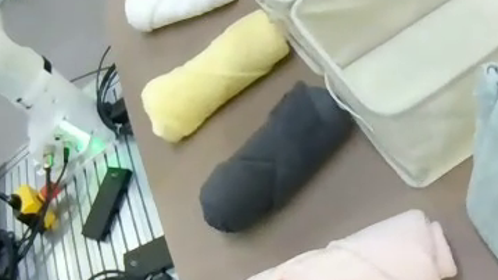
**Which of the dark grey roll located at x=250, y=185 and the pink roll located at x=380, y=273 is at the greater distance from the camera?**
The dark grey roll

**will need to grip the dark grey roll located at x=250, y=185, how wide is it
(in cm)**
8.3 centimeters

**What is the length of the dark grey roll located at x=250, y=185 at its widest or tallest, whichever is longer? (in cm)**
20.0 centimeters

